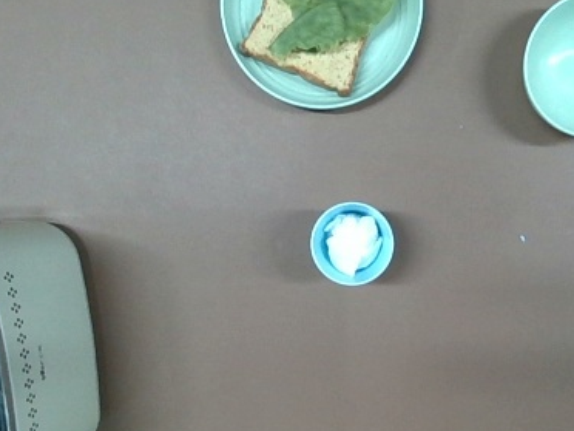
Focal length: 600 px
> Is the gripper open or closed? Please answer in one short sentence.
The gripper is not visible in the photo, so its state cannot be determined.
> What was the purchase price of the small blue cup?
Cannot be determined from the photo.
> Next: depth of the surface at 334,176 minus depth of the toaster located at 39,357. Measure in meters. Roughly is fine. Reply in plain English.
by 0.08 m
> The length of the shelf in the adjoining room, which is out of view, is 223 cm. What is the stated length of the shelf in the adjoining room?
223 cm
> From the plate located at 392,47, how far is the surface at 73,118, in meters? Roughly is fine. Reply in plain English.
Around 0.34 m, point to point.
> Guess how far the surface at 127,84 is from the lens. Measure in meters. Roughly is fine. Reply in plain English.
Looks like 0.66 m.
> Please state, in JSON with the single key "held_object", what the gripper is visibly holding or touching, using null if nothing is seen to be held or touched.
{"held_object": null}
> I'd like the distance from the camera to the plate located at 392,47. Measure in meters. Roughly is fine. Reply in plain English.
0.62 m, roughly.
